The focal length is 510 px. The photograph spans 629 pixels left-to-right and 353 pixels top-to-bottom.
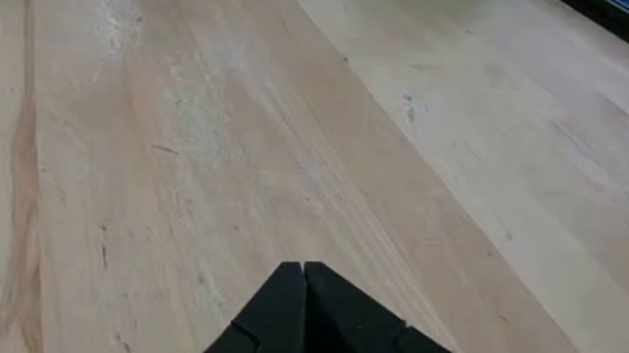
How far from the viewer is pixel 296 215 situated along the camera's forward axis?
219 mm

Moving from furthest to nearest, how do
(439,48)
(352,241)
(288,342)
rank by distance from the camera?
(439,48) → (352,241) → (288,342)

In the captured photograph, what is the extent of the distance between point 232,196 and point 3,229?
0.296 feet

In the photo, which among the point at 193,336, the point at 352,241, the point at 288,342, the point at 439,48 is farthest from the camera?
the point at 439,48

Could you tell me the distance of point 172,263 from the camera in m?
0.183

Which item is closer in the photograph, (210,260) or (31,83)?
(210,260)

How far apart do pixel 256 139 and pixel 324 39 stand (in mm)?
132

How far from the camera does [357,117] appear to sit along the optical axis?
28.9 centimetres

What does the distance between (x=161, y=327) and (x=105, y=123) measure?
0.372 feet

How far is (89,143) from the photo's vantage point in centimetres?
21.9

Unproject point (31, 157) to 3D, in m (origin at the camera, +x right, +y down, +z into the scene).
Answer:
(-0.120, -0.008, 0.204)

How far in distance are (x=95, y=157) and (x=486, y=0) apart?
411 millimetres

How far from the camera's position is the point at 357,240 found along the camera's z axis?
0.217 m

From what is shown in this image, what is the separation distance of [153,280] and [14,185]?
72 mm

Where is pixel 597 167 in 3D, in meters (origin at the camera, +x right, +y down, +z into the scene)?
(0.160, -0.005, 0.312)

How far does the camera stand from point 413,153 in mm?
277

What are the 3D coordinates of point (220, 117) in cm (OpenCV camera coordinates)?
(-4.9, -3.0, 25.8)

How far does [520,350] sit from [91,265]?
0.160m

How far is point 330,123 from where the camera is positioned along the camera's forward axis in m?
0.279

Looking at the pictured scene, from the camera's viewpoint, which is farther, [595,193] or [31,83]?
[595,193]

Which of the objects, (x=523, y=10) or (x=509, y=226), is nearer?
(x=509, y=226)

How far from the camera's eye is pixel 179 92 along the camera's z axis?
26.6cm

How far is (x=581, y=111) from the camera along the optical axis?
1.190ft
